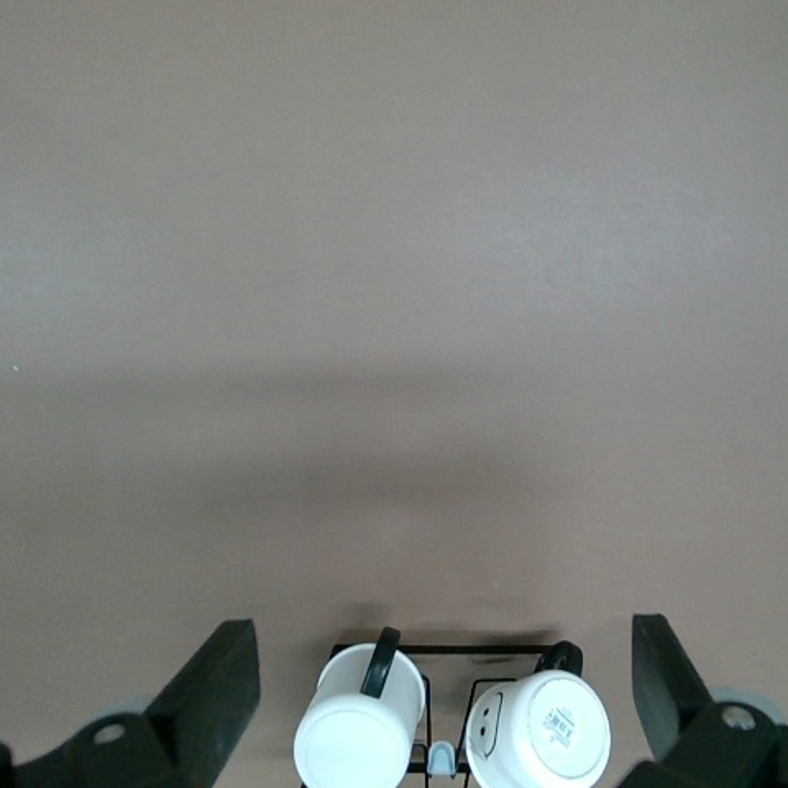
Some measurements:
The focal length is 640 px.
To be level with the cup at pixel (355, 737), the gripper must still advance 27.2 cm.
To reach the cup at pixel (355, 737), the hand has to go left.
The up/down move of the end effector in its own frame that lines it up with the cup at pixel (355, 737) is 22.1 cm down.
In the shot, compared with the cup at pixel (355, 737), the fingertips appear higher.
